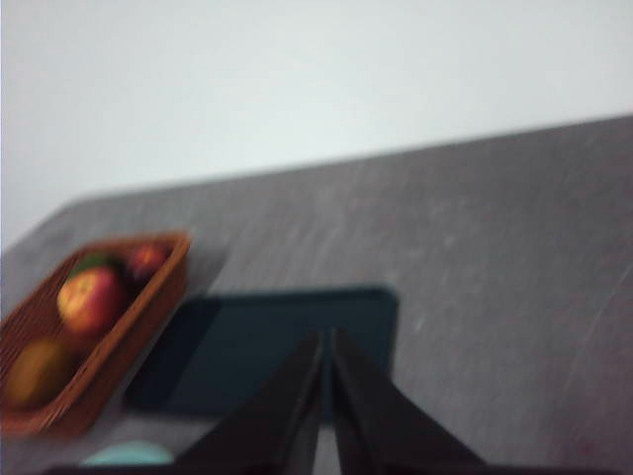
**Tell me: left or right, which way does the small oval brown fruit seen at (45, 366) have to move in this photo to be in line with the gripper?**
Right.

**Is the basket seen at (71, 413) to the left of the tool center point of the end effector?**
Yes.

